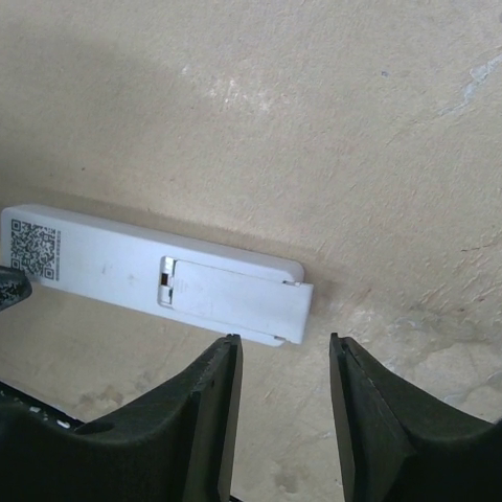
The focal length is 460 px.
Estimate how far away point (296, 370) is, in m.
0.220
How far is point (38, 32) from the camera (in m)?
0.215
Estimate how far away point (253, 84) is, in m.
0.196
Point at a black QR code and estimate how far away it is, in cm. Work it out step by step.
Location: (35, 240)
Endpoints: (34, 275), (36, 225)
Size in the image = √((36 - 34)² + (275 - 225)²) = 50 px
Real size ≈ 2.5 cm
Depth = focal length × real size / size in the image = 460 × 2.5 / 50 = 23.0 cm
